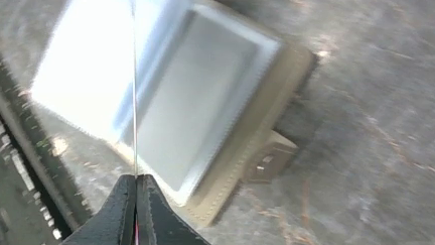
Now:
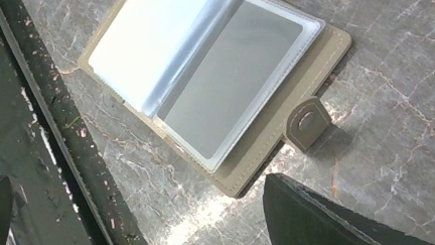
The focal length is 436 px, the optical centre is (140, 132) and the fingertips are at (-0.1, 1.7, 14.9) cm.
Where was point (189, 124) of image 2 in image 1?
[155, 153]
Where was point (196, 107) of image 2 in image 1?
[159, 135]
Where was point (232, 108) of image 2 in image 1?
[195, 136]
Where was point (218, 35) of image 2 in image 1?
[174, 54]
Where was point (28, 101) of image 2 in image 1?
out of view
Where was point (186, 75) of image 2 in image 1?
[146, 98]
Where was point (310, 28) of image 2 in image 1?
[268, 48]
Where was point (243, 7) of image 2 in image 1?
[197, 22]
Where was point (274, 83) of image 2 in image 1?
[234, 110]
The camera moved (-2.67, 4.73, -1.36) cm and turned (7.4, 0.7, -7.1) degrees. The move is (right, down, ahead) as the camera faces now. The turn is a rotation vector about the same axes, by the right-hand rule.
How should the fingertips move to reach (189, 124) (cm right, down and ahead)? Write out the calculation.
Match in image 1: (155, 153)
Lens distortion: small
Corrected for the turn = (155, 153) rotated by (-7.4, -0.7, 7.1) degrees = (144, 211)
Disparity in y = 211 - 124 = 87 px
Pixels from centre = 211 - 132 = 79 px
Depth = (focal length * move down - pixels from centre * move ahead) / disparity = (436 * 4.73 - 79 * (-1.36)) / 87 = (2062.28 - (-107.44)) / 87 = 2169.72 / 87 = 24.9 cm
Right of the camera = (x - centre x) * depth / focal length = (189 - 140) * 24.9 / 436 = 2.8 cm
Down from the camera = (y - centre y) * depth / focal length = (124 - 132) * 24.9 / 436 = -0.5 cm
From the fingertips = (right, down, depth) - fingertips = (2.8, -0.5, 24.9) - (-0.1, 1.7, 14.9) = (2.9, -2.2, 10.0) cm
Between the fingers? no
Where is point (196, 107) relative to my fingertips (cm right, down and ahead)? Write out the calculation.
Match in image 1: (159, 135)
Lens distortion: small
Corrected for the turn = (159, 135) rotated by (-7.4, -0.7, 7.1) degrees = (150, 194)
Disparity in y = 194 - 107 = 87 px
Pixels from centre = 194 - 132 = 62 px
Depth = (focal length * move down - pixels from centre * move ahead) / disparity = (436 * 4.73 - 62 * (-1.36)) / 87 = (2062.28 - (-84.32)) / 87 = 2146.6 / 87 = 24.7 cm
Right of the camera = (x - centre x) * depth / focal length = (196 - 140) * 24.7 / 436 = 3.2 cm
Down from the camera = (y - centre y) * depth / focal length = (107 - 132) * 24.7 / 436 = -1.4 cm
From the fingertips = (right, down, depth) - fingertips = (3.2, -1.4, 24.7) - (-0.1, 1.7, 14.9) = (3.3, -3.1, 9.8) cm
Between the fingers? no
